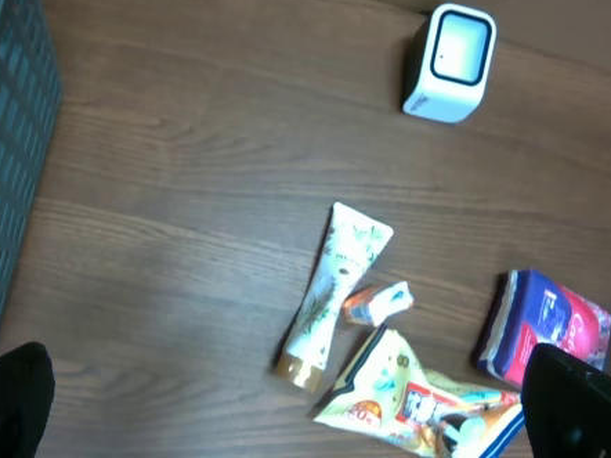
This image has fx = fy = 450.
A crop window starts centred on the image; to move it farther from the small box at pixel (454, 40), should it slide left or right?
left
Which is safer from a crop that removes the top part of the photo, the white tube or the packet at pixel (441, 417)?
the packet
